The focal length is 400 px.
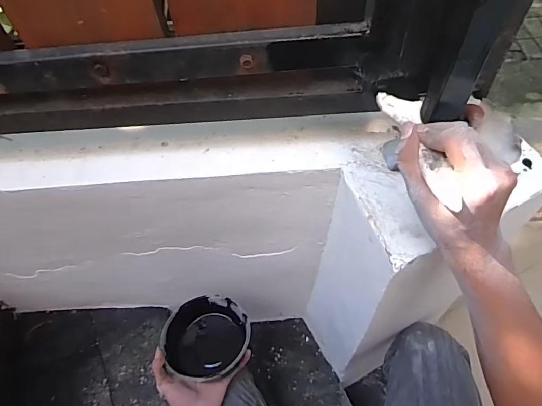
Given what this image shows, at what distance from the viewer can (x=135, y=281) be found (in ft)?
2.939

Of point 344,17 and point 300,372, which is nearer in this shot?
point 344,17

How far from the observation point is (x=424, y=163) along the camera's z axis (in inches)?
12.44

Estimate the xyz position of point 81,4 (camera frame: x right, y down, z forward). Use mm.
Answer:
(-174, -183, 368)

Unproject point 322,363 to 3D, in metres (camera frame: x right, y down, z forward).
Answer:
(0.124, 0.391, 0.974)

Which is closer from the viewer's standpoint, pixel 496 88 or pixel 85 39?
pixel 85 39

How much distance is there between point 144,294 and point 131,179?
18.28 inches

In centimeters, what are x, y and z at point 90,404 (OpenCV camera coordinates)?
(-36.6, 41.0, 81.6)

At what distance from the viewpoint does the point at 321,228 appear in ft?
2.129

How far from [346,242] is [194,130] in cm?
26.9

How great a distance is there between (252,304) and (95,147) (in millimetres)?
579

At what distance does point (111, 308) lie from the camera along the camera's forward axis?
0.910 meters

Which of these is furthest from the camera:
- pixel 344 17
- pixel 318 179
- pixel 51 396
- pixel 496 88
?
pixel 496 88

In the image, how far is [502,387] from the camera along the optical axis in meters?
0.379

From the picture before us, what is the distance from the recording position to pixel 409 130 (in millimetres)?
324

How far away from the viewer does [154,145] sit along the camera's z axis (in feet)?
1.799

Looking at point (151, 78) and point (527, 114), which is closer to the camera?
point (151, 78)

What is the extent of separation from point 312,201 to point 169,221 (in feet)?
0.728

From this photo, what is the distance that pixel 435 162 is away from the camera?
313 mm

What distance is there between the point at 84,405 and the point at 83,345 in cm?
11.9

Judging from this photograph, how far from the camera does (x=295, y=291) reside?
0.967 m

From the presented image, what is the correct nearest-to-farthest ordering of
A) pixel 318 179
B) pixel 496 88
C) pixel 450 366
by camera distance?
pixel 318 179 < pixel 450 366 < pixel 496 88

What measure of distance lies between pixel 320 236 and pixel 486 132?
288 mm
